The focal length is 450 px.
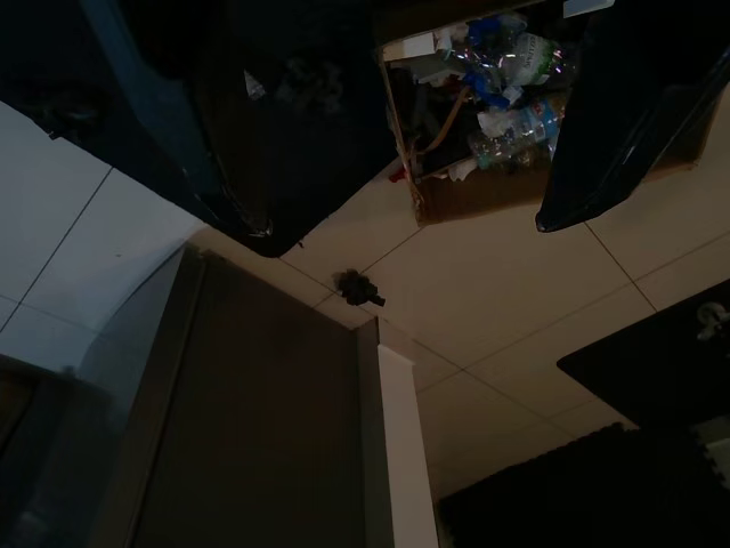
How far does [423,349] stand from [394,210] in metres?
0.449

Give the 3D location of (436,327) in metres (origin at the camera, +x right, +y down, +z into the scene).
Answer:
(0.167, 0.114, 1.066)

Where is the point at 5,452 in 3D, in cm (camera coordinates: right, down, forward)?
(-78.8, 38.2, 97.9)

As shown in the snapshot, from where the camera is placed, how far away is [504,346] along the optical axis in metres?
1.144

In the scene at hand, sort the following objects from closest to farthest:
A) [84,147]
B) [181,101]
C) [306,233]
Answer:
[181,101], [84,147], [306,233]

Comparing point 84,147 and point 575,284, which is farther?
point 575,284

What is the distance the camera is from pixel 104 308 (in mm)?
946

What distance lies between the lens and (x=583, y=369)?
124.9 cm

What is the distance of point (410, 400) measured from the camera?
0.966 meters

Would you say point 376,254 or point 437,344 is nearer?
point 376,254

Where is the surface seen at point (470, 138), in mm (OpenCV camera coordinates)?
(139, -184, 595)

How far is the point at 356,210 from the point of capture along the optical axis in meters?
0.810

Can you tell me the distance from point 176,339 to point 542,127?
606 mm

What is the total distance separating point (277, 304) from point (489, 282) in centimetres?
44.8

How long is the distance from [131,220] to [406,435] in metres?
0.653

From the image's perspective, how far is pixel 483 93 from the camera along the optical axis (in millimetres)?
558

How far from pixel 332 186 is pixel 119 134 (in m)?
0.326

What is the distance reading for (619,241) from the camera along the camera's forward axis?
0.899 meters

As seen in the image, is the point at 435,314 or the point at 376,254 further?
the point at 435,314

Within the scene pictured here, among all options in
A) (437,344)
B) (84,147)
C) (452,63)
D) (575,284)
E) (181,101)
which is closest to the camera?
(181,101)

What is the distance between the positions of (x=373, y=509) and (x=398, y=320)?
0.402 m

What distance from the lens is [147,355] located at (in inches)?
26.37

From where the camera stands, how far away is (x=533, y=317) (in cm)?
106.6
